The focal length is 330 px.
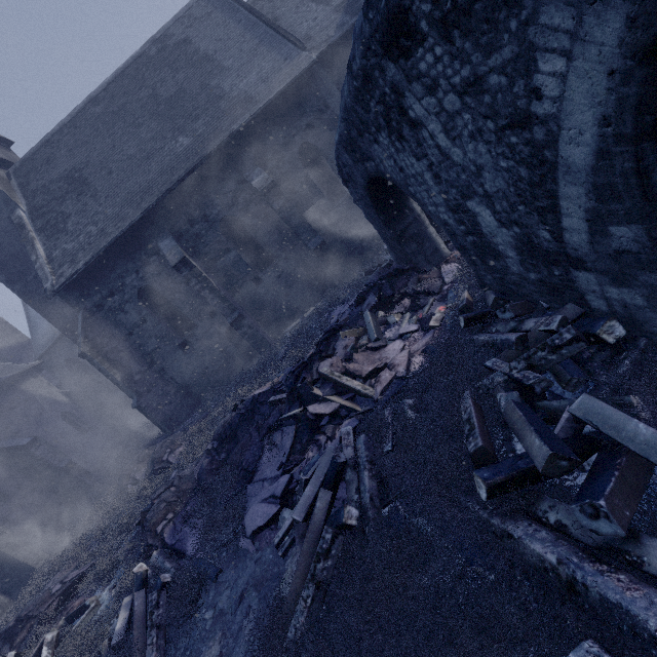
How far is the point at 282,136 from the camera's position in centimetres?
1290

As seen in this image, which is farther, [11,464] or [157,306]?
[11,464]

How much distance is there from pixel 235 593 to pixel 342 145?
776cm

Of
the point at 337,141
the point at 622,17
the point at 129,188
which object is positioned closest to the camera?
the point at 622,17

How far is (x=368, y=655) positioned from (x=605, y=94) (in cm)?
433

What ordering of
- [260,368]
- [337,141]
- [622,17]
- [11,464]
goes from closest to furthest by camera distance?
1. [622,17]
2. [337,141]
3. [260,368]
4. [11,464]

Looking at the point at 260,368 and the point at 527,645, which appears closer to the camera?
the point at 527,645

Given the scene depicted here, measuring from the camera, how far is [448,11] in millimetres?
2465

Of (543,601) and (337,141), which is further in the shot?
(337,141)

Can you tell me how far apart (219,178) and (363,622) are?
1382cm

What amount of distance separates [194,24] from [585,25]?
18.6m

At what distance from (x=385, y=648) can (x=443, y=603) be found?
0.60m

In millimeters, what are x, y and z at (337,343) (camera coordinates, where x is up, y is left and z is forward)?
(-348, -204, 7684)

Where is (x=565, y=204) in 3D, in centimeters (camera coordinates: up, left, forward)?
(108, -206, 286)

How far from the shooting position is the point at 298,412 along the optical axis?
6.62 meters

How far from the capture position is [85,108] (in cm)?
1473

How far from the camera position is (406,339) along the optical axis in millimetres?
6949

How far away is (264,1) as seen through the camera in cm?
1462

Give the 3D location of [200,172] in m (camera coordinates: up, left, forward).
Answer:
(6.00, 4.93, 12.66)

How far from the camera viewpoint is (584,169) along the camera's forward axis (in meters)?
2.46

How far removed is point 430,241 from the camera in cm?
828

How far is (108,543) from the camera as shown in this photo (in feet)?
28.8

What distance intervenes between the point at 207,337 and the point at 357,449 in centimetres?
1104
